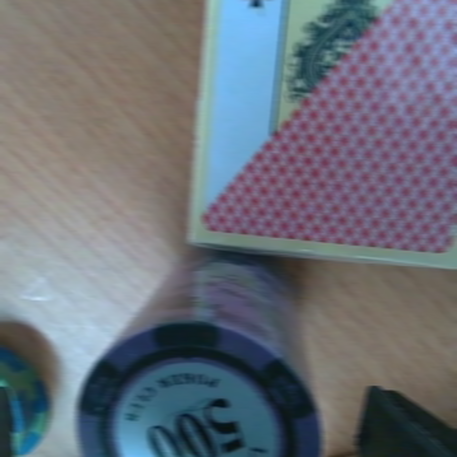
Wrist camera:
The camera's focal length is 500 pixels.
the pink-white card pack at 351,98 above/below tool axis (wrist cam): Up by 5.2 cm
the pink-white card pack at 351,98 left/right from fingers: Right by 3.7 cm
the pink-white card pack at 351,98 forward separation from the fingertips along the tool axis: 4.3 cm
